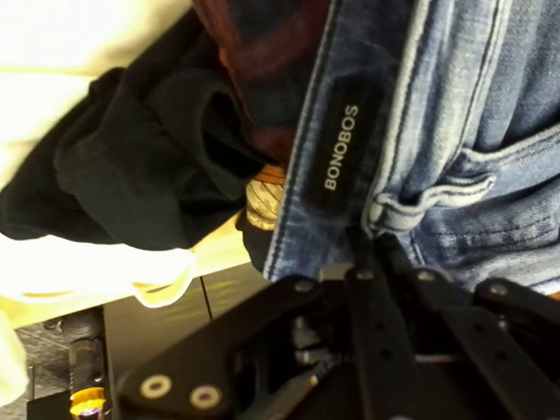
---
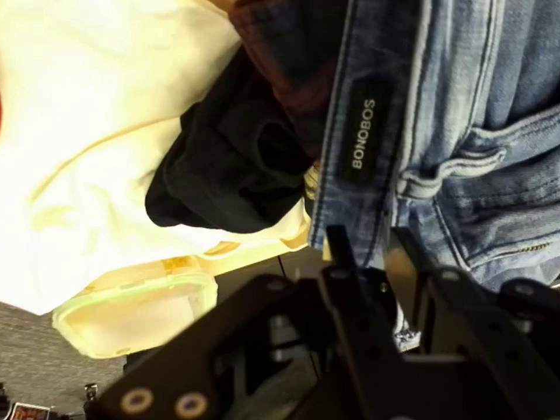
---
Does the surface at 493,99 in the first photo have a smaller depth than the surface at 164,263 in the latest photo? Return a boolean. true
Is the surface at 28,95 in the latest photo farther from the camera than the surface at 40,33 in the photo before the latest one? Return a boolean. true
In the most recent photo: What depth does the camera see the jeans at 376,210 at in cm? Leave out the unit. 19.1
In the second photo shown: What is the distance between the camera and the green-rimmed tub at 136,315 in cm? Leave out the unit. 45.4
